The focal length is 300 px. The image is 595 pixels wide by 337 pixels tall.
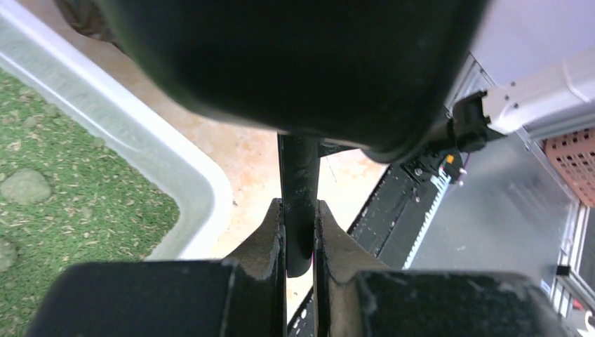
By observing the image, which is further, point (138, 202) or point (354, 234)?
point (354, 234)

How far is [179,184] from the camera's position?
1.122 feet

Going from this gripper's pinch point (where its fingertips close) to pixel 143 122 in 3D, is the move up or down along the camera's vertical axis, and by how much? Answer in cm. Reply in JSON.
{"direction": "up", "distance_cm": 5.8}

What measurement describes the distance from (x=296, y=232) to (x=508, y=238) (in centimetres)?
73.1

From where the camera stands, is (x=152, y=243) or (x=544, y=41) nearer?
(x=152, y=243)

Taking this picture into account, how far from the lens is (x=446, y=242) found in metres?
0.581

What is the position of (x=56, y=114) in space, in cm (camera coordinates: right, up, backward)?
(-27.3, 6.0, -33.2)

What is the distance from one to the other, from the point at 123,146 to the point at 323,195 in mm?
283

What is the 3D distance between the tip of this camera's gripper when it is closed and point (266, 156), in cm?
31.3

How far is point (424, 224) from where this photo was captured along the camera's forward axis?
22.10 inches

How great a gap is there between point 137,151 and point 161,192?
0.223 ft

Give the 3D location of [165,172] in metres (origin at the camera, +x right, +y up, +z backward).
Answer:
(-0.150, -0.004, -0.330)

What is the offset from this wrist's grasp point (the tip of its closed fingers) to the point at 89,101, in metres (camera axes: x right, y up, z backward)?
(-0.199, 0.082, -0.131)

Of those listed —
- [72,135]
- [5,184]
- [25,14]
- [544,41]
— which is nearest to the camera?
[25,14]

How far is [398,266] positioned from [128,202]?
0.420 m

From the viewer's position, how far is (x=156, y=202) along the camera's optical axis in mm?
368

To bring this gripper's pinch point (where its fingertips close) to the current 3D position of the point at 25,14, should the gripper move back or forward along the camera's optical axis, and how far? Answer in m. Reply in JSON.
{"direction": "forward", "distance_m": 0.081}

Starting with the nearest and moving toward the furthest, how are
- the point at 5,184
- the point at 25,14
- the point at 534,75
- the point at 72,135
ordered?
1. the point at 25,14
2. the point at 5,184
3. the point at 72,135
4. the point at 534,75

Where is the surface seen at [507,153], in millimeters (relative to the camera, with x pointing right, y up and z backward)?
(507, 37, -742)

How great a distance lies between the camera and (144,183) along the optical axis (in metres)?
0.364

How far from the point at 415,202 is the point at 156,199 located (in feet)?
1.424

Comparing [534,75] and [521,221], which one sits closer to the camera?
[534,75]

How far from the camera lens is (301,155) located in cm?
9.7

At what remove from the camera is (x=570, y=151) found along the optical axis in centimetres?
76.6

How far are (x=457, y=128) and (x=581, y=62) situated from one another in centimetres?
17.9

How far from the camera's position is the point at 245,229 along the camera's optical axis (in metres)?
0.419

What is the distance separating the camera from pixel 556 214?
78.4 centimetres
